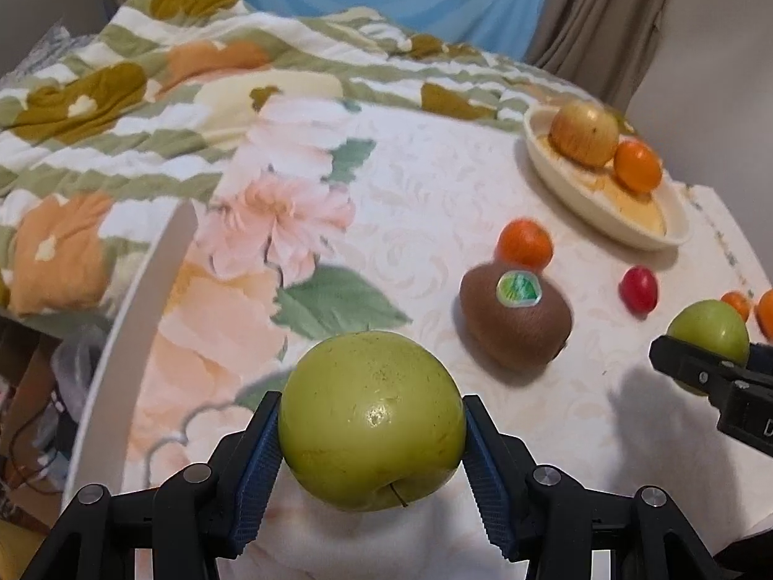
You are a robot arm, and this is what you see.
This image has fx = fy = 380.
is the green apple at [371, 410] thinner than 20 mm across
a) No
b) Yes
a
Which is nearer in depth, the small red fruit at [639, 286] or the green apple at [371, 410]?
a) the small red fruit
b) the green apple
b
